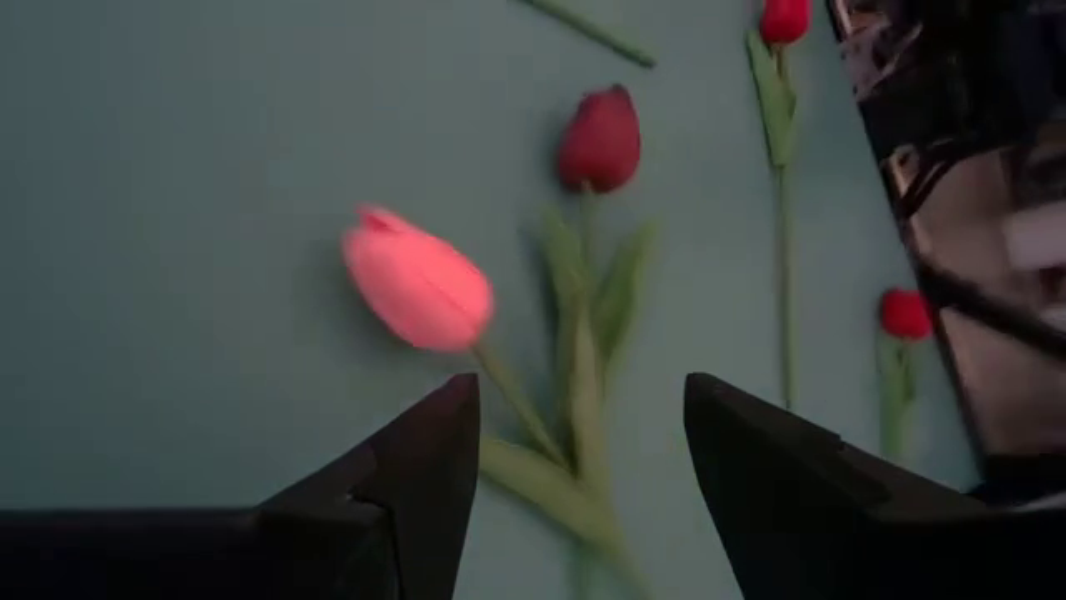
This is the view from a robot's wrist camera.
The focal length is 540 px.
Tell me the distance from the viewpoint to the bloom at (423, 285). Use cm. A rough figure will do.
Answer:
15
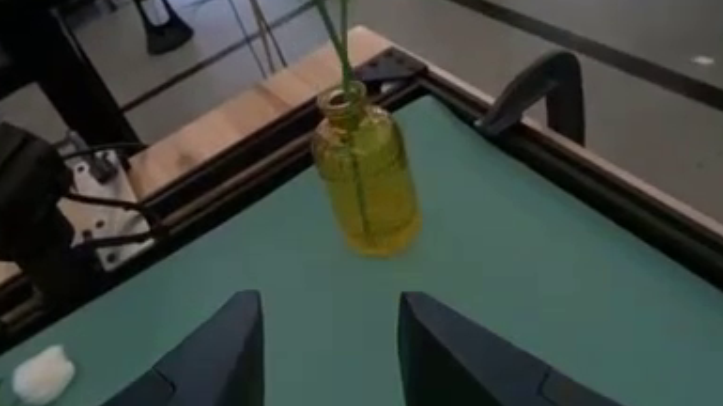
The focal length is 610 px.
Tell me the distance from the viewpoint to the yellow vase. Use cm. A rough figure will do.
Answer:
41
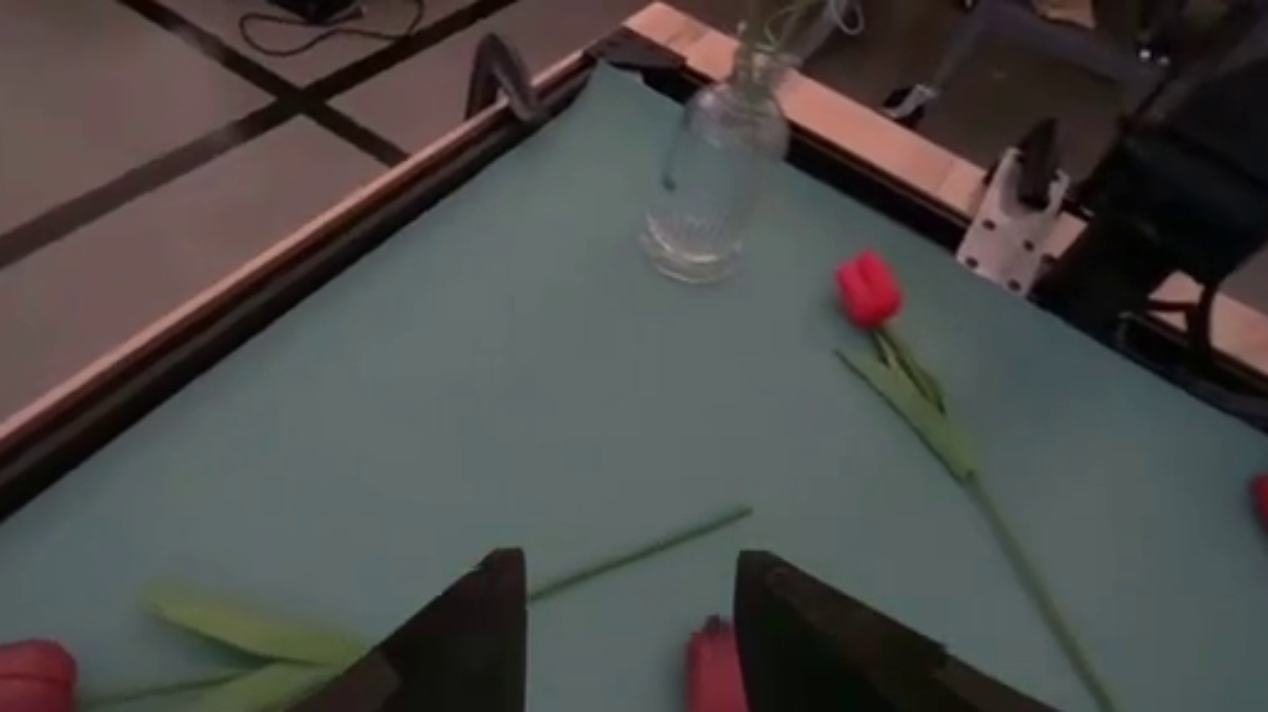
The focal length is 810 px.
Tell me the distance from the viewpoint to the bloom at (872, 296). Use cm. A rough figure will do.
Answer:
48
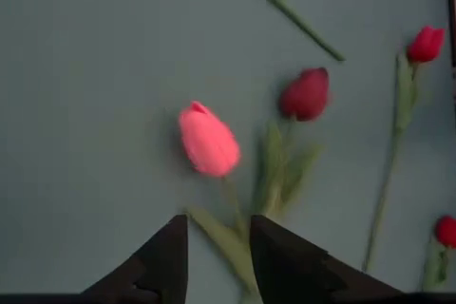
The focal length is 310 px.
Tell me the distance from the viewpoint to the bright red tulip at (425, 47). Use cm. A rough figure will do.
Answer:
39
